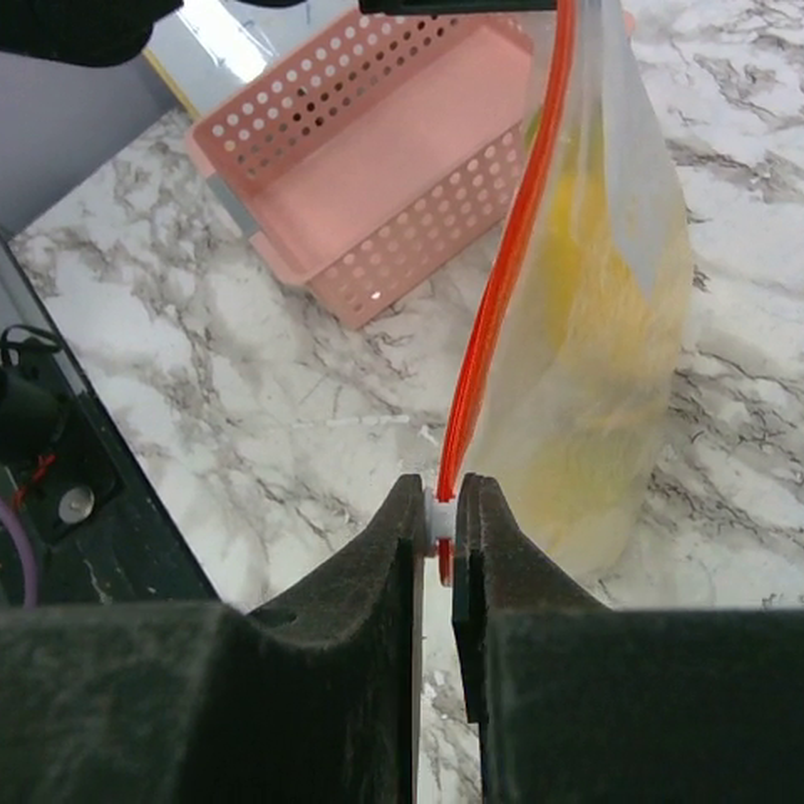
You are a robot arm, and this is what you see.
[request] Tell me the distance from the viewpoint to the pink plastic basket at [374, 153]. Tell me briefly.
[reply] Its depth is about 57 centimeters.
